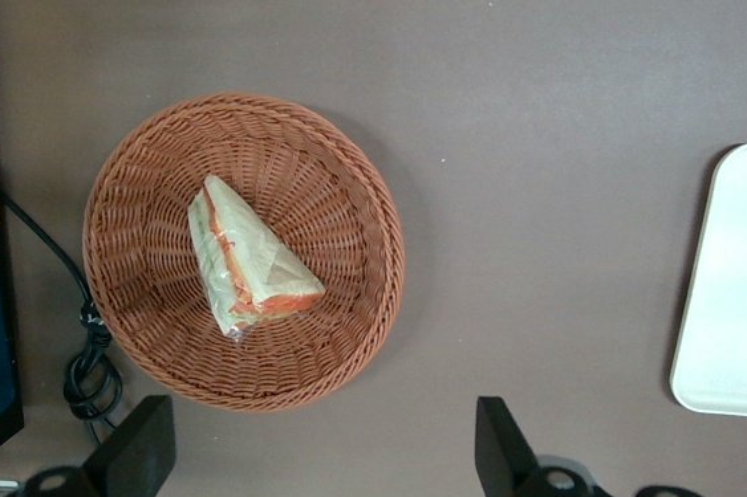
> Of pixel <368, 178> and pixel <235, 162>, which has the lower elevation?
pixel <235, 162>
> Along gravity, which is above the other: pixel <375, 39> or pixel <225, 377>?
pixel <225, 377>
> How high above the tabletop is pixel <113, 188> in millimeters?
49 mm
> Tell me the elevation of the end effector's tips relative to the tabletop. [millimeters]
343 mm
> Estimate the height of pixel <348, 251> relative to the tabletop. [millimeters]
16 mm
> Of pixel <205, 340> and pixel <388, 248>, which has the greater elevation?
pixel <388, 248>
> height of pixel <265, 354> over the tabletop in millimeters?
15 mm
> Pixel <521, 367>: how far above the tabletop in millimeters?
0 mm
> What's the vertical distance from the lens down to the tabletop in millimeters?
490 mm
